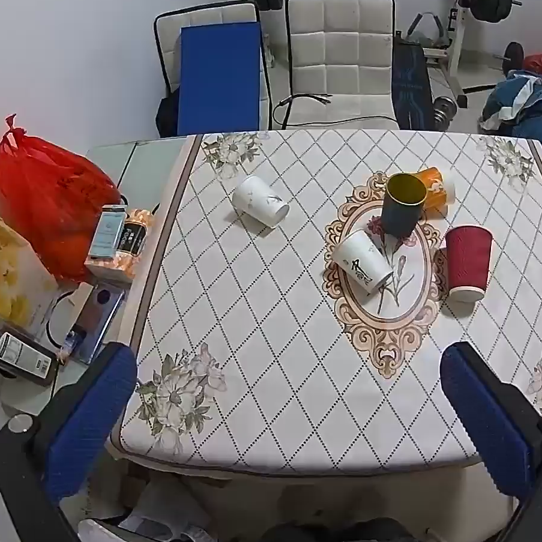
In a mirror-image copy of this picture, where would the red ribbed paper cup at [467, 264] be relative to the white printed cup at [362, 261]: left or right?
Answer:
left
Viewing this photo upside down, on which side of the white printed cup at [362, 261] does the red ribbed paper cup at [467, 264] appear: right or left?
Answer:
left
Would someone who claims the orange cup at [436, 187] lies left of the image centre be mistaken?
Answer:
yes
